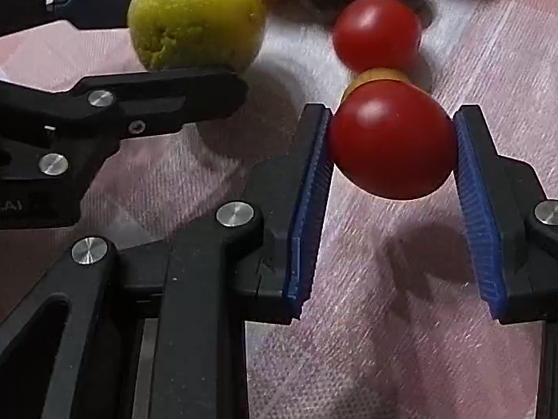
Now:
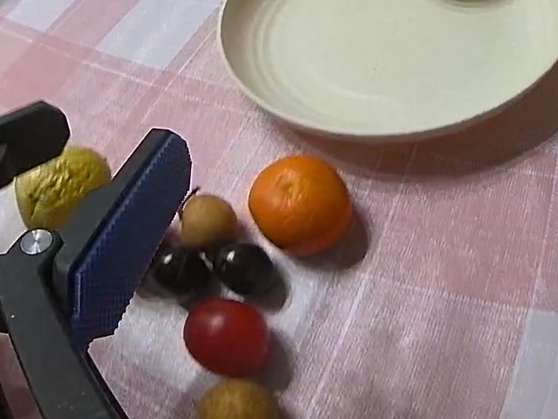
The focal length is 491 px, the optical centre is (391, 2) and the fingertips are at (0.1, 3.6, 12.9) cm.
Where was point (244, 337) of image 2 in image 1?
[400, 31]
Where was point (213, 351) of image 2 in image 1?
[370, 37]
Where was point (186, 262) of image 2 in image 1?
out of view
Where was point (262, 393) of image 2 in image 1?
[412, 86]
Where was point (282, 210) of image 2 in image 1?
out of view
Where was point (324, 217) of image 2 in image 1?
out of view
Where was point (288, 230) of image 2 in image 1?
out of view
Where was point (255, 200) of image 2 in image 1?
out of view
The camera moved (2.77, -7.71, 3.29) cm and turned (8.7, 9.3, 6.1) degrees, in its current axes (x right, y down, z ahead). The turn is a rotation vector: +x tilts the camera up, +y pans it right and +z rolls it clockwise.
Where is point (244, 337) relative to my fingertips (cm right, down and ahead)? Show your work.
In image 1: (400, 31)
Lens distortion: too large to triangulate
Estimated depth ≈ 12.8 cm
Right of the camera ≈ -4.8 cm
Down from the camera ≈ 11.0 cm
From the fingertips = (right, down, depth) - fingertips = (-4.8, 11.0, 12.8) - (0.1, 3.6, 12.9) = (-4.9, 7.4, -0.1) cm
Between the fingers? no
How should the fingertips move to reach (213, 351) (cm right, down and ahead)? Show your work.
In image 1: (370, 37)
Lens distortion: too large to triangulate
Estimated depth ≈ 12.3 cm
Right of the camera ≈ -5.8 cm
Down from the camera ≈ 11.5 cm
From the fingertips = (right, down, depth) - fingertips = (-5.8, 11.5, 12.3) - (0.1, 3.6, 12.9) = (-5.9, 7.9, -0.6) cm
Between the fingers? no
